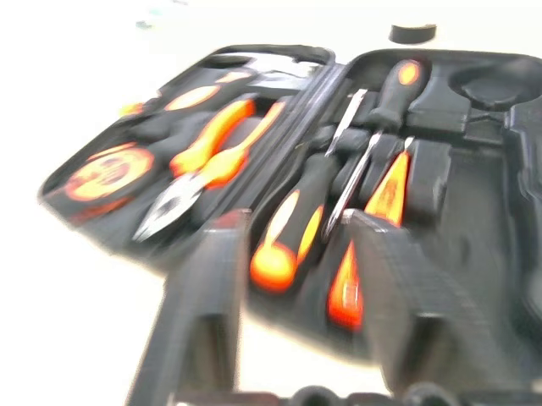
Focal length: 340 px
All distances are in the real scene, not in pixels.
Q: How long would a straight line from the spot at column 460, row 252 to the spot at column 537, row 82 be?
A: About 14.1 centimeters
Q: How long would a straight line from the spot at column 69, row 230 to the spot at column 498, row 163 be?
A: About 25.5 centimeters
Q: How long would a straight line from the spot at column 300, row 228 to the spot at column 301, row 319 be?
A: About 4.1 centimeters
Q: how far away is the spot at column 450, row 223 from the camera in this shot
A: About 16.9 centimeters
